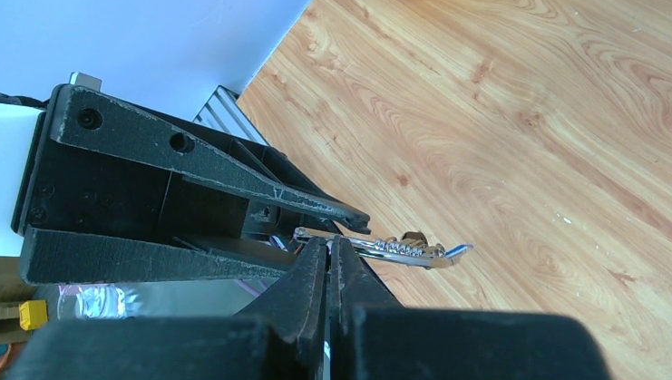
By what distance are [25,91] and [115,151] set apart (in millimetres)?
556

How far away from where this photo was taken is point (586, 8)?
456mm

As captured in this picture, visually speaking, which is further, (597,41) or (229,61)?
(229,61)

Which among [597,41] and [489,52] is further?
[489,52]

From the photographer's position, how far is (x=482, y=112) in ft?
1.624

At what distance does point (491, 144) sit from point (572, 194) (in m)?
0.105

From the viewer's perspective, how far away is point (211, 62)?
69.4 centimetres

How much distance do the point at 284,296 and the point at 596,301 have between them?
43.8cm

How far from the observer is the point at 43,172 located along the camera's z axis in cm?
13.6

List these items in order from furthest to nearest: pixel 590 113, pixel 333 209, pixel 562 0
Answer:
pixel 562 0, pixel 590 113, pixel 333 209

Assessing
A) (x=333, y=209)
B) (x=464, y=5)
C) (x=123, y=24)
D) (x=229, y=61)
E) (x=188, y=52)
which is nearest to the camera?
(x=333, y=209)

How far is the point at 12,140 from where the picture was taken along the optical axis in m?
0.134

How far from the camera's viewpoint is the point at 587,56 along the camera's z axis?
44.7 cm

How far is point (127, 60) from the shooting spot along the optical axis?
602 millimetres

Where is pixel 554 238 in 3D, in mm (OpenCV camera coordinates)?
(243, 54, 434)

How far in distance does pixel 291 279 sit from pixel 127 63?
63.8 cm

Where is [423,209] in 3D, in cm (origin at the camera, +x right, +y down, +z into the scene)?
(11.4, 2.6, 51.3)

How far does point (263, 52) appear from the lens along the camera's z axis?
2.441 feet

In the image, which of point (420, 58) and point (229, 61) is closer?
point (420, 58)

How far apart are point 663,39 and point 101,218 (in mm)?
537

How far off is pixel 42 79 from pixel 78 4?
0.403 ft

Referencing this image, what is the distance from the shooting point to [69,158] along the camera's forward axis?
5.55 inches

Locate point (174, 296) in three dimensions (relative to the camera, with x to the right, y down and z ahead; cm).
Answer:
(-30.3, 20.0, 71.9)
